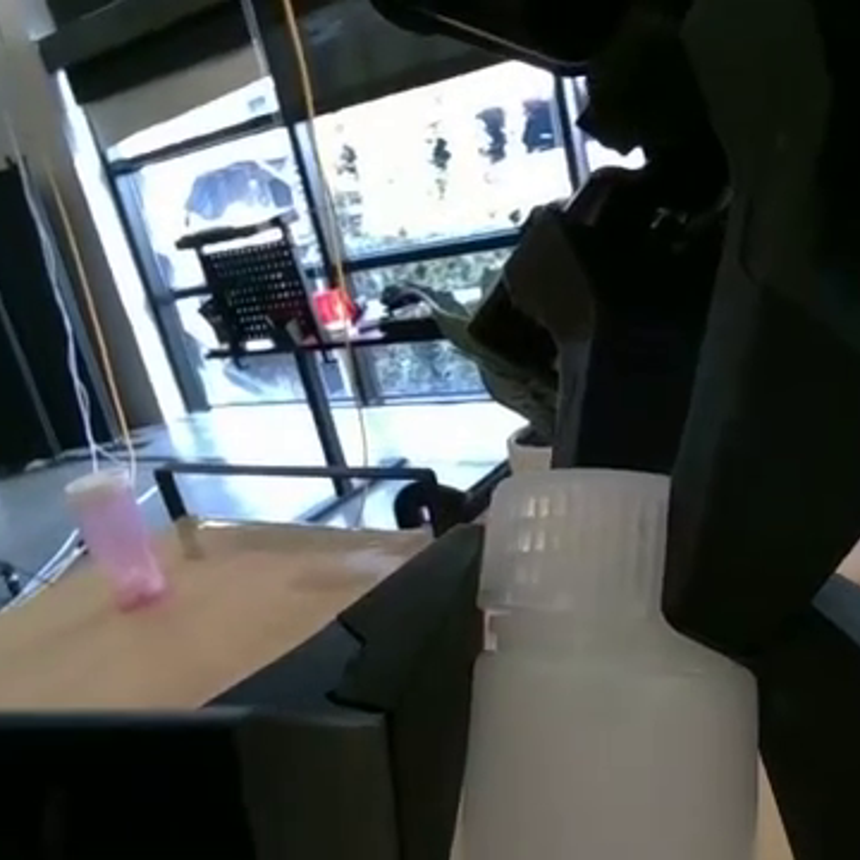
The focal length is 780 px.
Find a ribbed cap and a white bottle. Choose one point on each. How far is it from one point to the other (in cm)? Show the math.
Ribbed cap: at (576, 517), depth ≈ 8.5 cm
White bottle: at (610, 777), depth ≈ 8.0 cm
Offset in the image plane ≈ 2.7 cm
Depth offset = 8.5 − 8.0 = 0.5 cm
Straight-line distance = √(offset in the image plane² + depth offset²) = √(2.7² + 0.5²) = 2.7 cm
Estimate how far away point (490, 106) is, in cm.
355.4
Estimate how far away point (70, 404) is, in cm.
441.7
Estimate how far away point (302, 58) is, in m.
3.697
